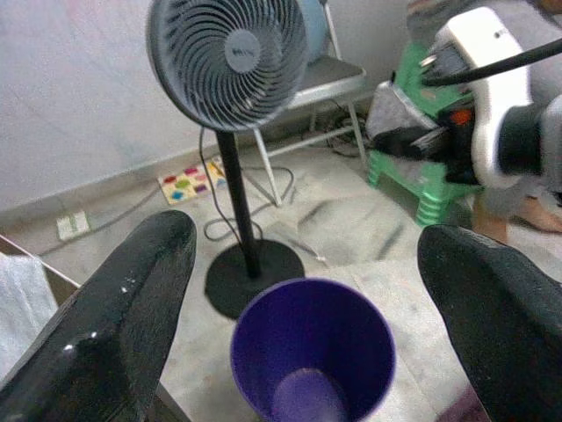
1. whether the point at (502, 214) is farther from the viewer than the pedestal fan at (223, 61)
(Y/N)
Y
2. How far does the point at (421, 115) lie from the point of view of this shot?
261 mm
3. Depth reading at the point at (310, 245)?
1107 mm
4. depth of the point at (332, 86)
1116 mm
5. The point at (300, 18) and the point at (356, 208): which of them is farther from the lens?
the point at (356, 208)
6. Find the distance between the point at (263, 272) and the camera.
1012 mm
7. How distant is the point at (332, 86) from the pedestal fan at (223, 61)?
641 mm
